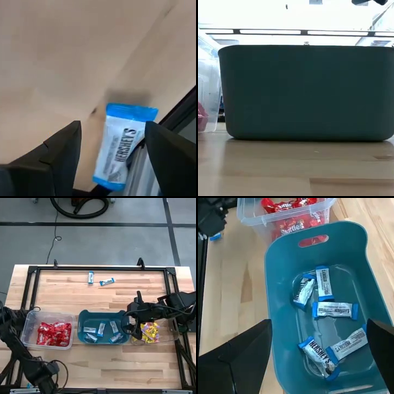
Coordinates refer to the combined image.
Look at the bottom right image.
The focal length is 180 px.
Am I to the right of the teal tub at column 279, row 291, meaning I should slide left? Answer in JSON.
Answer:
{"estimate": true}
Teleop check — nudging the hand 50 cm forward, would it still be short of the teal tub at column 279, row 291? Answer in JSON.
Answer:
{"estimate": false}
